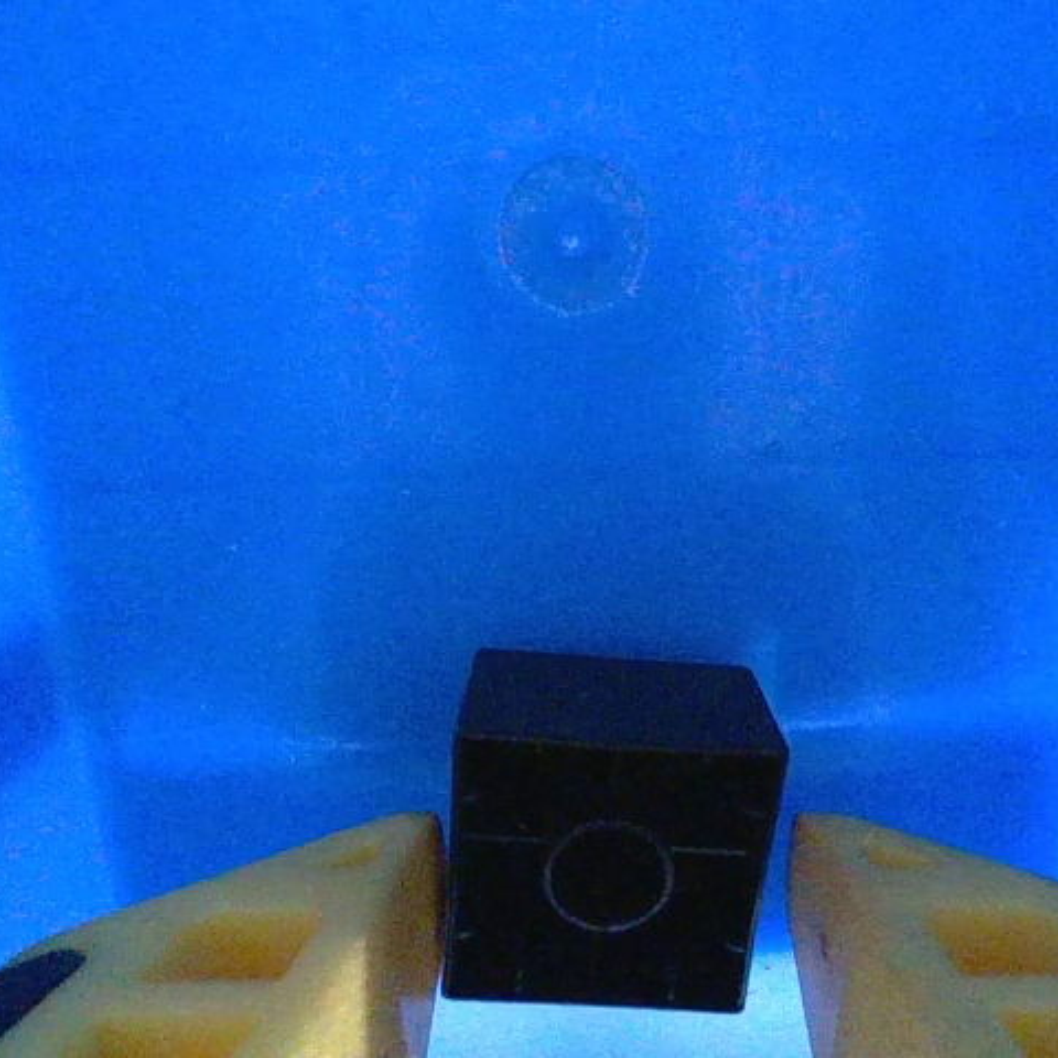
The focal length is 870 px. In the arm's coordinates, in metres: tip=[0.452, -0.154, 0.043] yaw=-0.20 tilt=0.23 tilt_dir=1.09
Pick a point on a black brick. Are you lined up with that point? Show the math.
Black brick: pixel (613, 856)
Where the gripper would land: (616, 859)
Error right in the picture ≈ -0.001 m
Error up in the picture ≈ 0.004 m
Picture right, in the arm's axes = (cos(yaw), sin(yaw)) = (cos(-0.20), sin(-0.20)) = (0.980, -0.199)
Picture up, in the arm's axes = (-sin(yaw), cos(yaw)) = (0.199, 0.980)
Move = error right · picture right + error up · picture up = -0.001 · (0.980, -0.199) + 0.004 · (0.199, 0.980) = (0.000, 0.004) m
New position = tip + move = (0.452, -0.154) + (0.000, 0.004) = (0.452, -0.150) m
Length of the move = √(0.000² + 0.004²) = 0.004 m
Lined up (within 0.02 m)? 0.004 < 0.02, so yes
